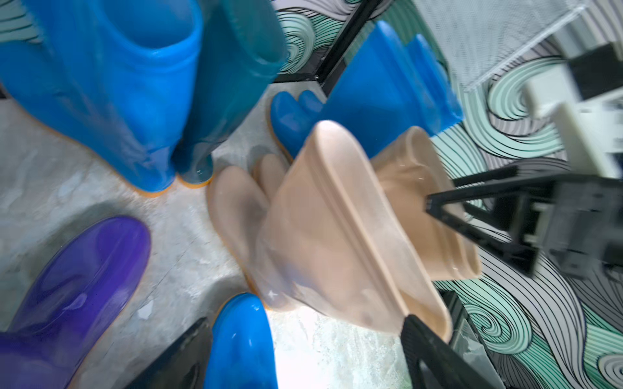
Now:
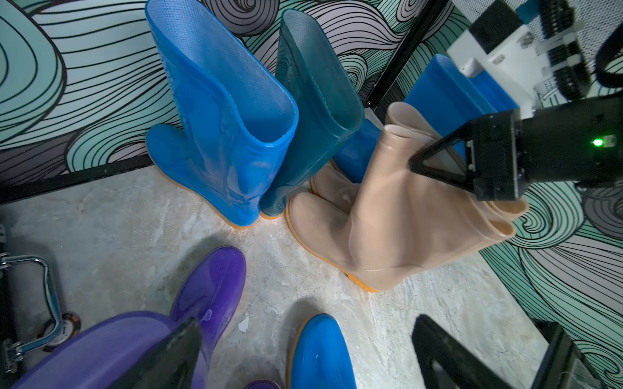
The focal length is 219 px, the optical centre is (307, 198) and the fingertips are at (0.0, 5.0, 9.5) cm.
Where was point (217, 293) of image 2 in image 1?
[101, 273]
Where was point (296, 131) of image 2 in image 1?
[200, 50]
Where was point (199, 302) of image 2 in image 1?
[69, 284]
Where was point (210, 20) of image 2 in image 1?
out of view
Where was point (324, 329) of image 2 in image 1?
[248, 307]
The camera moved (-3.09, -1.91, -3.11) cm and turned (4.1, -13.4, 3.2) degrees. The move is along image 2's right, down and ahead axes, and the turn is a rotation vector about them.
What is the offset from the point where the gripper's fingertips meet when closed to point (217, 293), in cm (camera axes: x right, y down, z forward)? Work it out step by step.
In image 1: (101, 273)
Lens distortion: small
Corrected for the turn = (101, 273) rotated by (-4.1, 13.4, -3.2) degrees = (182, 286)
Parallax in x = 182 − 217 = -35 px
Pixels from centre = 182 − 307 = -125 px
Depth = (focal length × move right − pixels from centre × move ahead) / parallax = (219 × (-3.09) − (-125) × (-3.11)) / (-35) = (-676.71 − 388.75) / (-35) = -1065.46 / (-35) = 30.4 cm
Right of the camera ≈ -12.5 cm
Down from the camera ≈ 12.3 cm
From the fingertips = (right, down, depth) − fingertips = (-12.5, 12.3, 30.4) − (0.0, 5.0, 9.5) = (-12.5, 7.3, 20.9) cm
Between the fingers? no
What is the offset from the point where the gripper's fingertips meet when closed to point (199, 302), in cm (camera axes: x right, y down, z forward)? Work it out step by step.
In image 1: (69, 284)
Lens distortion: small
Corrected for the turn = (69, 284) rotated by (-4.1, 13.4, -3.2) degrees = (159, 295)
Parallax in x = 159 − 199 = -40 px
Pixels from centre = 159 − 307 = -148 px
Depth = (focal length × move right − pixels from centre × move ahead) / parallax = (219 × (-3.09) − (-148) × (-3.11)) / (-40) = (-676.71 − 460.28) / (-40) = -1136.99 / (-40) = 28.4 cm
Right of the camera ≈ -14.1 cm
Down from the camera ≈ 12.7 cm
From the fingertips = (right, down, depth) − fingertips = (-14.1, 12.7, 28.4) − (0.0, 5.0, 9.5) = (-14.1, 7.7, 18.9) cm
Between the fingers? no
